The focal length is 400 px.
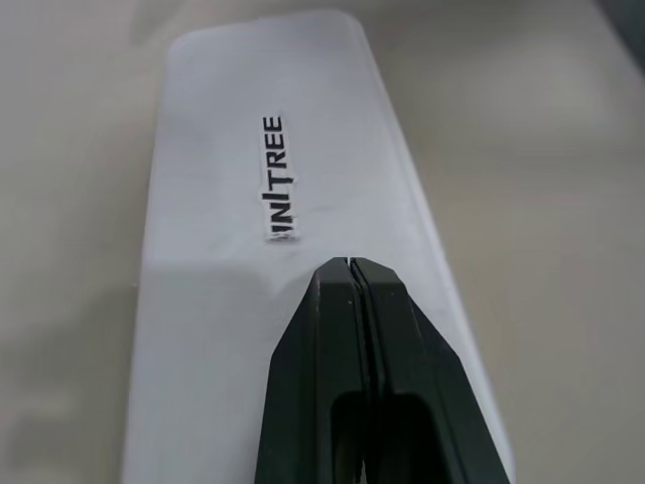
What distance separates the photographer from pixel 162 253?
106 millimetres

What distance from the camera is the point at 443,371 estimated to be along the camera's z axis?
0.201ft

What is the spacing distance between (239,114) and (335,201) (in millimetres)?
45

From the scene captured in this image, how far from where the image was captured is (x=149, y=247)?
4.21 inches

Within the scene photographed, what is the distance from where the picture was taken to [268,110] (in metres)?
0.13

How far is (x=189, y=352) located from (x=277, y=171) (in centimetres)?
5.5

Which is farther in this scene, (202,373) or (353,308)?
(202,373)

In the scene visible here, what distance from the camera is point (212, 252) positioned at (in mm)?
106

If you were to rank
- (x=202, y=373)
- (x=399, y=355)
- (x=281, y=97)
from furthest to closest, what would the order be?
1. (x=281, y=97)
2. (x=202, y=373)
3. (x=399, y=355)

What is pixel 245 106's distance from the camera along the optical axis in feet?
0.42

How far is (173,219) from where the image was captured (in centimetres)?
11.0

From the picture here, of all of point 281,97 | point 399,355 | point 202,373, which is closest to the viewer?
point 399,355

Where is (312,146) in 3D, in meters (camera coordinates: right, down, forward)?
(-0.003, -0.029, 0.121)

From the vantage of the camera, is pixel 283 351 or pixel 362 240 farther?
pixel 362 240

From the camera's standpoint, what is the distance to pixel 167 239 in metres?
0.11

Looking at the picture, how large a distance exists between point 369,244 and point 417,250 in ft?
0.04

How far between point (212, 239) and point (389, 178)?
0.173 feet

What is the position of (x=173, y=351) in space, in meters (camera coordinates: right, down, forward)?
(-0.035, 0.026, 0.094)

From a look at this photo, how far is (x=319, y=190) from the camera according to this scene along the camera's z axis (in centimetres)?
11.4

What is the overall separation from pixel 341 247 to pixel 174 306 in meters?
0.04

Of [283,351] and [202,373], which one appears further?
[202,373]

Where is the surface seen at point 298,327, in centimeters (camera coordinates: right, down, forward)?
(-0.4, 1.5, 7.0)

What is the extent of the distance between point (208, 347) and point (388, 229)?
0.180 feet
